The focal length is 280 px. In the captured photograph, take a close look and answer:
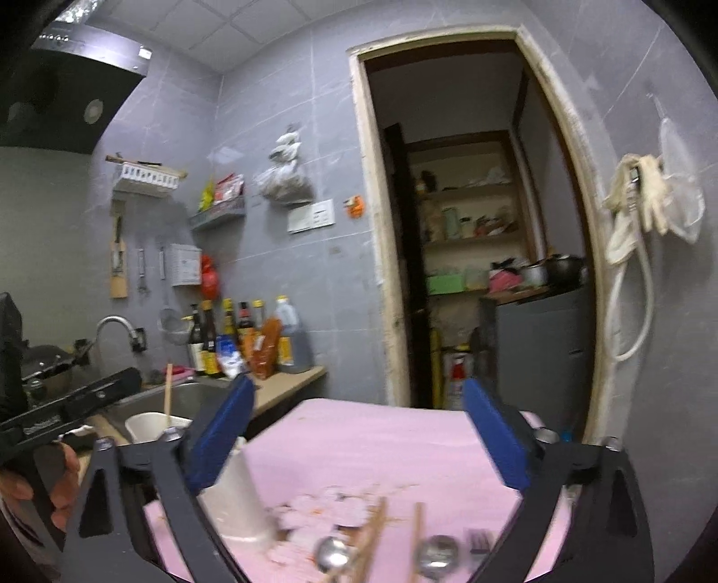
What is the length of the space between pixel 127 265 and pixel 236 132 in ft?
2.498

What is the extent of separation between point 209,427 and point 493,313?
121.6 centimetres

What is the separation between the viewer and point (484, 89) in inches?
54.01

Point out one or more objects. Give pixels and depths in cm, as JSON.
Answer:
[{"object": "pink table", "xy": [382, 440], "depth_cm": 40.4}]

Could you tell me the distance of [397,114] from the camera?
181.7 cm

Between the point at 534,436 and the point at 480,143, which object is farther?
the point at 480,143

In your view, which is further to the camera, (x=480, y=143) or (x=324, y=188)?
(x=480, y=143)

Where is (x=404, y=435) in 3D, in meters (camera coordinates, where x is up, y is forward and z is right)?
(-0.221, 0.408, 0.079)

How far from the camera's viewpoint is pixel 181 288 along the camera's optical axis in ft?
3.100

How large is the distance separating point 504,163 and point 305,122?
1.616 m

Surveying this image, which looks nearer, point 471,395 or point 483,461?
point 471,395

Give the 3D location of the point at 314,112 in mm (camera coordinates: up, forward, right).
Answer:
(713, 867, -160)

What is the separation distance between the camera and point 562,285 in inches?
39.05

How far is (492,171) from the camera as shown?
5.771 feet

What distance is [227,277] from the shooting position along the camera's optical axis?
41.66 inches

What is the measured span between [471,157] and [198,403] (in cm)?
236.8

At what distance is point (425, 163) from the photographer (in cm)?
200.7

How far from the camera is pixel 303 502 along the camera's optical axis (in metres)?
0.269
